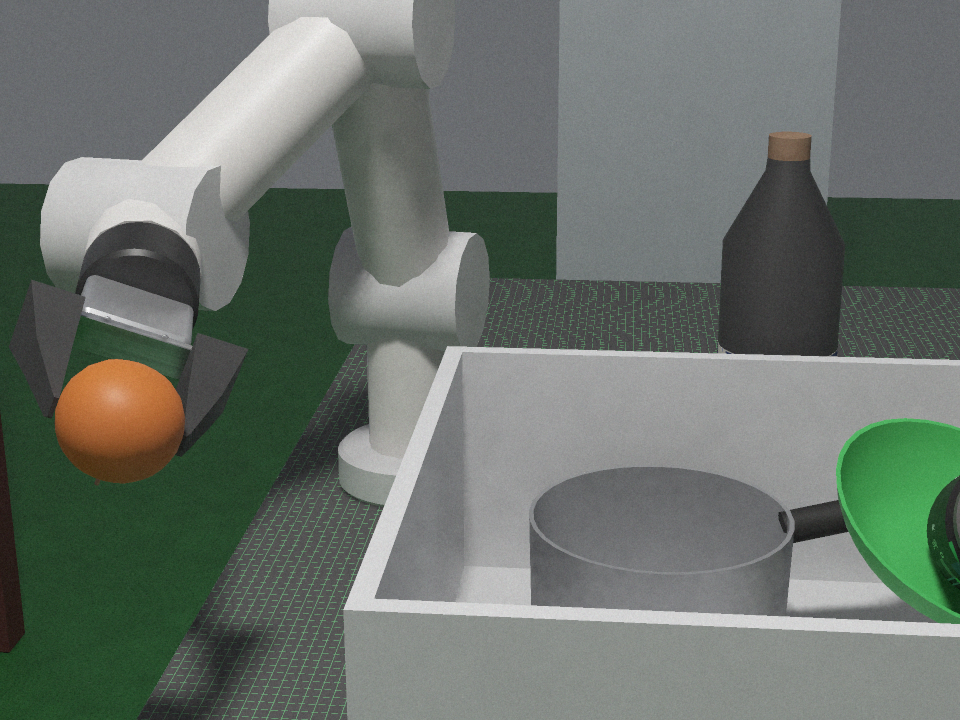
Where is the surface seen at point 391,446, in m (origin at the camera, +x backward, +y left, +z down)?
(-1.224, 0.073, 0.071)

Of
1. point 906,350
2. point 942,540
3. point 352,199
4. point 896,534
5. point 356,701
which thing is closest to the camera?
point 356,701

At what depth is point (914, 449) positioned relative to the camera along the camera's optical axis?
95.6 cm

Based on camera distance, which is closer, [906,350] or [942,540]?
[942,540]

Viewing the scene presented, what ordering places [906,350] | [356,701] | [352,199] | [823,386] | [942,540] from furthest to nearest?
1. [906,350]
2. [352,199]
3. [823,386]
4. [942,540]
5. [356,701]

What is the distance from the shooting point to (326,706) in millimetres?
928

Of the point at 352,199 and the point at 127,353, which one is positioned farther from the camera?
the point at 352,199

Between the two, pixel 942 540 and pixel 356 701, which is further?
pixel 942 540

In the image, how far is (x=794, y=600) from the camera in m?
1.053

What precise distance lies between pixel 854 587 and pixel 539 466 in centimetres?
24.2

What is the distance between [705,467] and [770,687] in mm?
391

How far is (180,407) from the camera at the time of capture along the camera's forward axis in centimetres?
76.9

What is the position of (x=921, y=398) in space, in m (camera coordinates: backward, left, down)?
(-1.031, -0.305, 0.027)

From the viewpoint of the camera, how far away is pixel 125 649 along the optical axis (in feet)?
7.480

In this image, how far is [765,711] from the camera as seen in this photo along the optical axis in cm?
68.4

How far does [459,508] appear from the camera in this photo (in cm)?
106.3

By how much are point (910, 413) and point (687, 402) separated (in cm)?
15.4

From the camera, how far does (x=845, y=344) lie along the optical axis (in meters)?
1.624

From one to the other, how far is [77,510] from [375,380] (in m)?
1.713

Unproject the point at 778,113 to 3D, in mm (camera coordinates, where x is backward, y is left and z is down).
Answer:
(-2872, -575, -475)

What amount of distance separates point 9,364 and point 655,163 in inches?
65.68

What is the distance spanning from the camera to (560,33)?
286.5cm

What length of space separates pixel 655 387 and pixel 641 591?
20.1 cm
